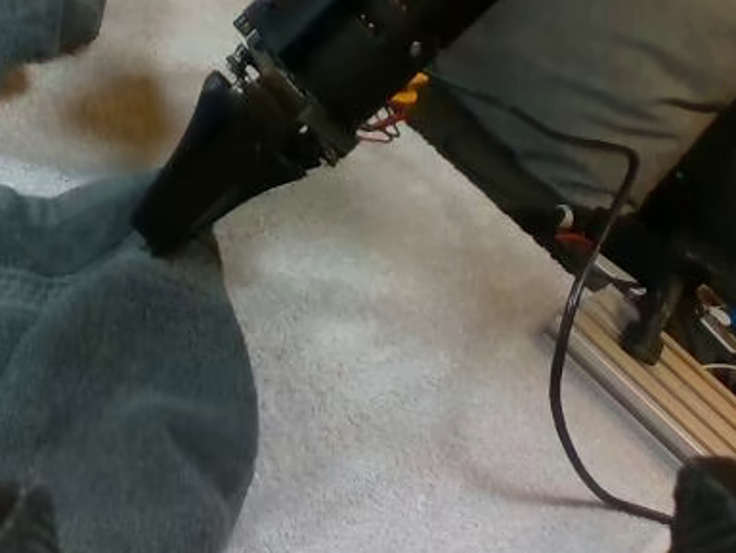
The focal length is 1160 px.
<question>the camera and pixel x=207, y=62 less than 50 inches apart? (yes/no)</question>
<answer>yes</answer>
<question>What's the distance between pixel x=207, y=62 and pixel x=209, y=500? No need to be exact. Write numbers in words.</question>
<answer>fourteen inches</answer>
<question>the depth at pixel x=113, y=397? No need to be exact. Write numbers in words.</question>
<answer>seventeen inches</answer>
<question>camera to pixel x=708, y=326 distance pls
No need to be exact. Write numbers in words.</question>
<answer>thirty-nine inches</answer>
